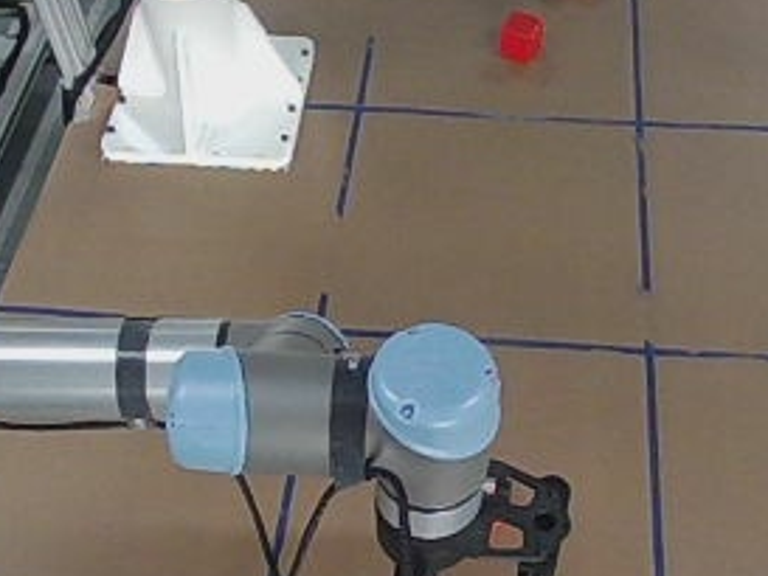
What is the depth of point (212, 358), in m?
0.615
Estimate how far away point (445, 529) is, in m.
0.687
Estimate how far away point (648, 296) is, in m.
1.288
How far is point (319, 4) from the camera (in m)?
1.625
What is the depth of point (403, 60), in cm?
155.2
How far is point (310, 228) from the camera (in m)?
1.350
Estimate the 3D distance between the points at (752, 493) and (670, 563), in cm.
12.9
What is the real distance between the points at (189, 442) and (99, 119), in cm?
100.2
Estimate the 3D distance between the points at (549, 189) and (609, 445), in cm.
40.0
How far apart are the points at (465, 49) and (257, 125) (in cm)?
34.7
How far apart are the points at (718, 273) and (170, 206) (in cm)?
71.8
